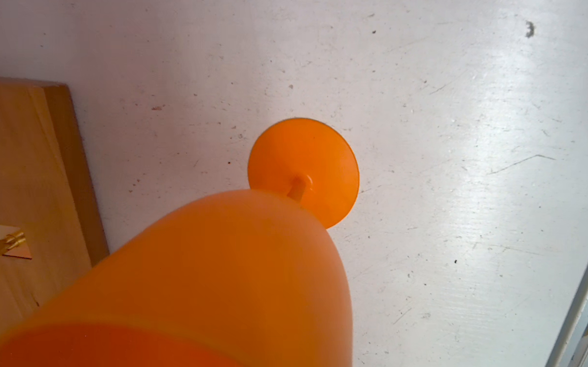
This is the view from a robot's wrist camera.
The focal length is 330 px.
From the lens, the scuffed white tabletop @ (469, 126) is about 188 mm away.
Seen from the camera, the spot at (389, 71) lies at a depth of 189 mm.
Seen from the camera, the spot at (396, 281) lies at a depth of 232 mm.
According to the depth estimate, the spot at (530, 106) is 178 mm from the camera.
